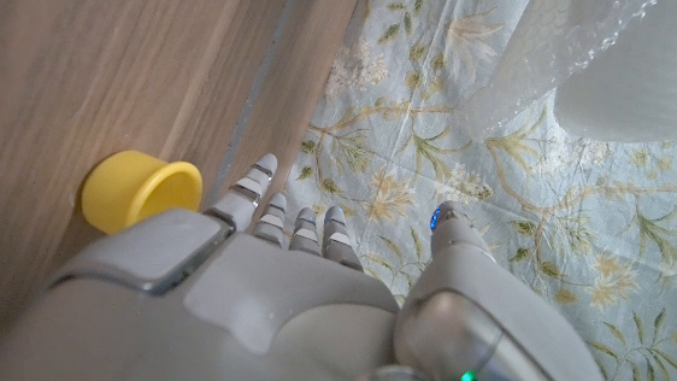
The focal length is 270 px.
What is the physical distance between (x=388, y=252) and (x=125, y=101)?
47.2 centimetres

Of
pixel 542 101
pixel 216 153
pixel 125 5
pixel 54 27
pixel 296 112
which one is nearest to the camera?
pixel 54 27

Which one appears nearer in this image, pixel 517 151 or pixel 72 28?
pixel 72 28

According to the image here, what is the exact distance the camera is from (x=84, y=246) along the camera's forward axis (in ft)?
0.477

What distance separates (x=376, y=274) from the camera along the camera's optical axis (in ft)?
1.747

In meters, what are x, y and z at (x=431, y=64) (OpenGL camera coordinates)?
(0.177, 0.222, -0.519)

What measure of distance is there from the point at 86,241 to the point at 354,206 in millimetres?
423

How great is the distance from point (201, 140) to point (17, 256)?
0.405 ft

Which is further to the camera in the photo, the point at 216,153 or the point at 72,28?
the point at 216,153

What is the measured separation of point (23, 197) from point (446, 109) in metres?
0.552

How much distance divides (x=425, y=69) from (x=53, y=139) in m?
0.538

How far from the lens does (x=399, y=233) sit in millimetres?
529

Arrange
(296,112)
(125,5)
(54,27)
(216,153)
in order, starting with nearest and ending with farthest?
(54,27)
(125,5)
(216,153)
(296,112)

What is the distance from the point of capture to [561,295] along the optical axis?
20.35 inches

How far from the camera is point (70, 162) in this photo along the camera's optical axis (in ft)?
0.402

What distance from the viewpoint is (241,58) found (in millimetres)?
227

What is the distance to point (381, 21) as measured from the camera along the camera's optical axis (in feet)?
1.726

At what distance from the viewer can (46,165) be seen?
113mm

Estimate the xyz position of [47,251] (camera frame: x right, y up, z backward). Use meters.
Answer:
(-0.144, -0.028, -0.127)

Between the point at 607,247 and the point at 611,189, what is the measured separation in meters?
0.099

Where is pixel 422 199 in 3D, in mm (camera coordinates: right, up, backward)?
(162, -16, -527)

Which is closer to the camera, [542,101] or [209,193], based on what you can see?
[209,193]

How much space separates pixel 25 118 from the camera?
101 millimetres
